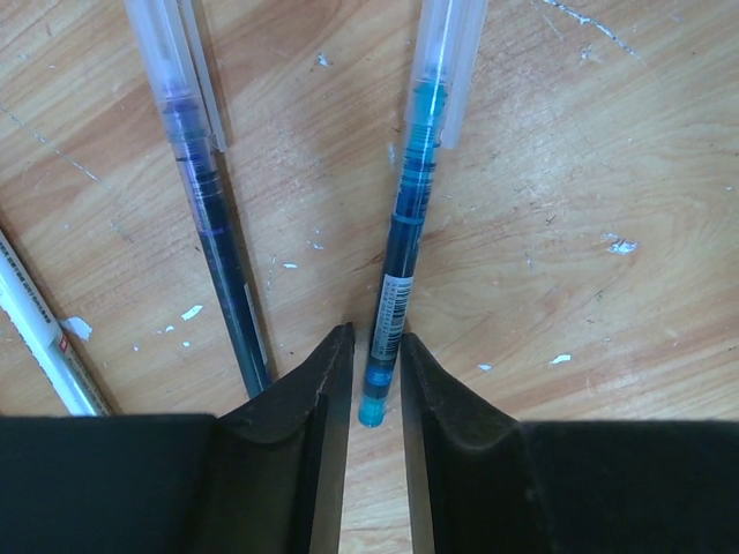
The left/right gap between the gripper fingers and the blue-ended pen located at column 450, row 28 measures 1.8 cm to the right.
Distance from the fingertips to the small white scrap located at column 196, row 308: 5.9 cm.
